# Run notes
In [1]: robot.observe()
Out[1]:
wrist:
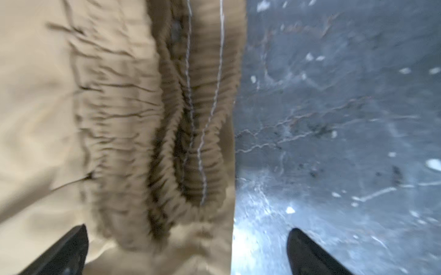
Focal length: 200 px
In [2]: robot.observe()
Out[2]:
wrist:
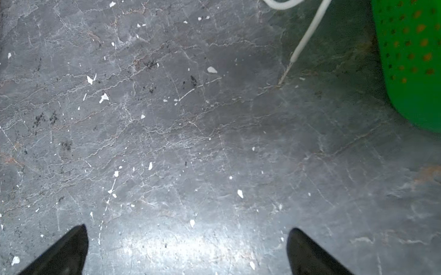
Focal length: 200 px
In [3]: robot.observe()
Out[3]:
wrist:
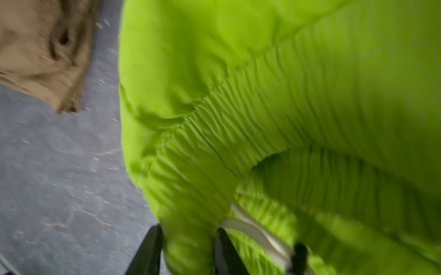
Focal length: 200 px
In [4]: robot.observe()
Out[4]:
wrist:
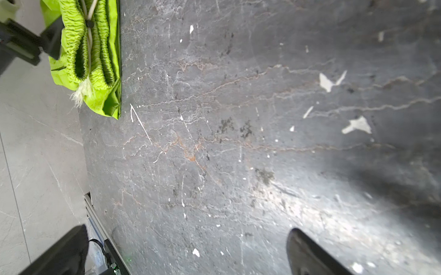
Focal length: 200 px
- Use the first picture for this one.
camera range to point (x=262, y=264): 5.5 inches
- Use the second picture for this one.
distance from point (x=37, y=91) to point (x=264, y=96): 9.3 inches
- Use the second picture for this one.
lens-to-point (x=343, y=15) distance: 6.9 inches
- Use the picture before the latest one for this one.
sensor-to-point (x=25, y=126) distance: 12.3 inches
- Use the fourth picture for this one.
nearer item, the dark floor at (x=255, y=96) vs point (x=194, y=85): the dark floor at (x=255, y=96)
